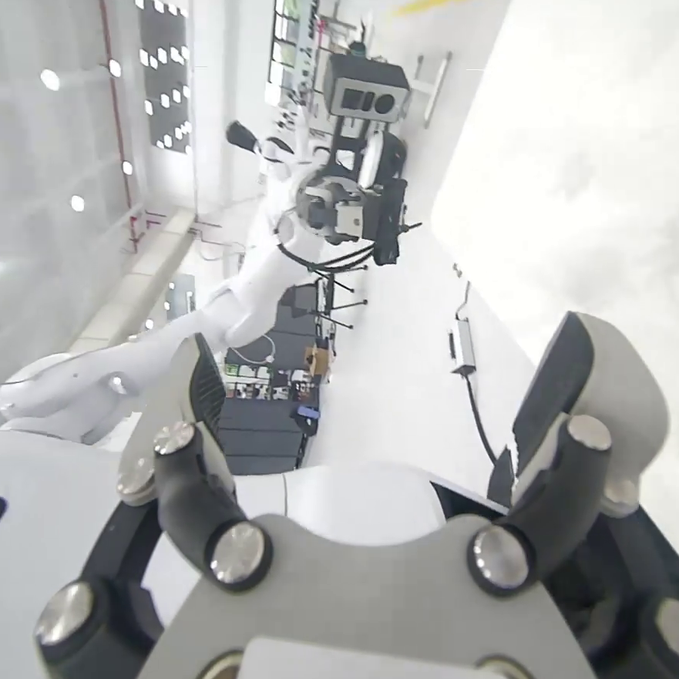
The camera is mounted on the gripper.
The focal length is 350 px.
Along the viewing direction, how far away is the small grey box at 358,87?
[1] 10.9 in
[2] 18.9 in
[1]
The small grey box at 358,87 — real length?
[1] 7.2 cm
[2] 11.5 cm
[1]
